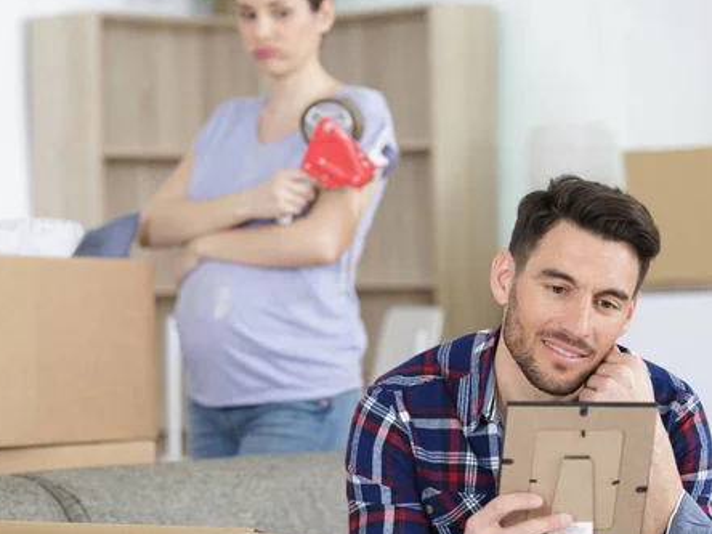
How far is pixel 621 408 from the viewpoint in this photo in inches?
54.9

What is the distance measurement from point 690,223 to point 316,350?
2035 millimetres

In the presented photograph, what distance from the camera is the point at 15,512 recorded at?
1.80 metres

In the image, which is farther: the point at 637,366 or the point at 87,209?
the point at 87,209

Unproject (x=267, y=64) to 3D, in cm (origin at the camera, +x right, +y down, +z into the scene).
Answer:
(-15, -35, 257)

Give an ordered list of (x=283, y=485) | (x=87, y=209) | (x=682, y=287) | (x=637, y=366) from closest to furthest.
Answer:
(x=637, y=366)
(x=283, y=485)
(x=682, y=287)
(x=87, y=209)

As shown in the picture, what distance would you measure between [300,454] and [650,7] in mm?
3473

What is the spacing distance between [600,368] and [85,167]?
13.1ft

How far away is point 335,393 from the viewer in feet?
8.07

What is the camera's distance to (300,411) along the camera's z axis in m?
2.43

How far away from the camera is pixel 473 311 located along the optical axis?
5346 mm

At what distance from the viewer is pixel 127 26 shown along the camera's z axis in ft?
18.3

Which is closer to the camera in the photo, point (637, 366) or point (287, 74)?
point (637, 366)

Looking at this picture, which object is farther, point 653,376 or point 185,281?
point 185,281

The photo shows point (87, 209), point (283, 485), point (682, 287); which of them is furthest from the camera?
point (87, 209)

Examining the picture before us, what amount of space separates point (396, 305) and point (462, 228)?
392 mm

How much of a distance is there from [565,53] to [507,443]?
4201 mm

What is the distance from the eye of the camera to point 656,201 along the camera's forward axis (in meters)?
4.24

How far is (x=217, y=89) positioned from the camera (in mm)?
5745

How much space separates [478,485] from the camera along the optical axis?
166cm

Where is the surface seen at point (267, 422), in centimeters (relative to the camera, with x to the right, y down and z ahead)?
(-14, 25, 242)

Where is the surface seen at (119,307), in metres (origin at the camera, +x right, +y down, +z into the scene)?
(-0.37, 0.06, 2.32)

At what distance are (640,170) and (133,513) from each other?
264 centimetres
